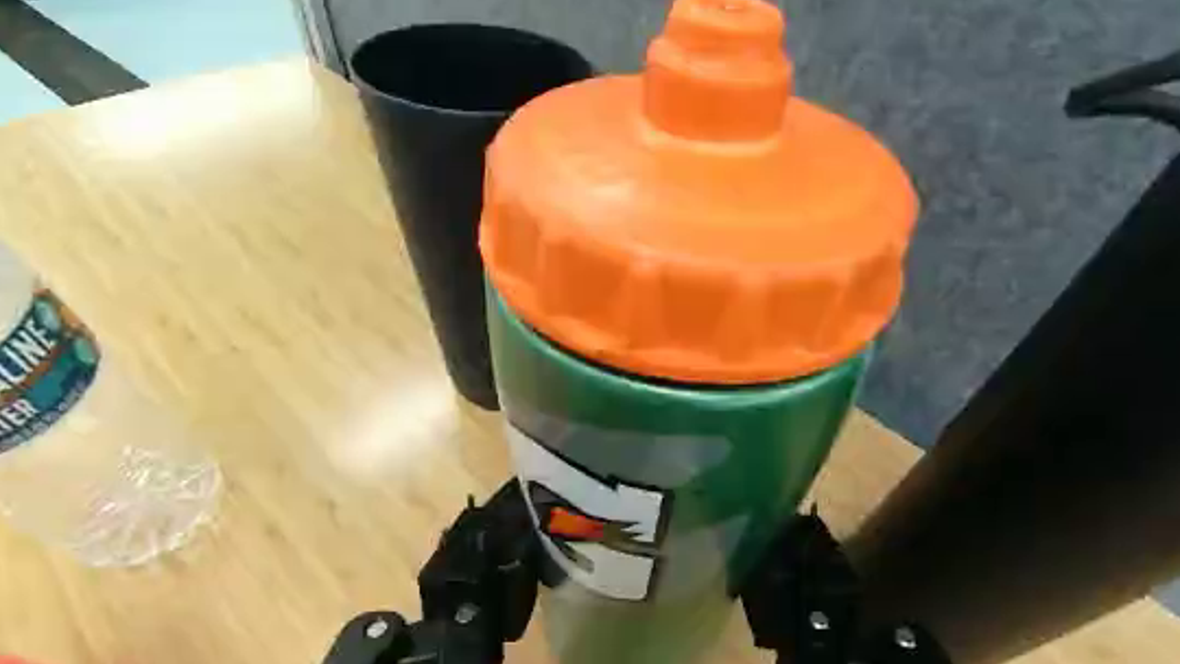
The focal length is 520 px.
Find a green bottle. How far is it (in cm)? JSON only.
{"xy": [695, 232], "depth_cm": 6.0}
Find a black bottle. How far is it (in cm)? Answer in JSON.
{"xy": [1141, 435], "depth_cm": 11.4}
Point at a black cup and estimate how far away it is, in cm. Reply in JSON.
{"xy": [438, 81], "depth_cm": 22.2}
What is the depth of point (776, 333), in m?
0.06
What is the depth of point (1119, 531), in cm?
12.8
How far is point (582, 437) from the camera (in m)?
0.08
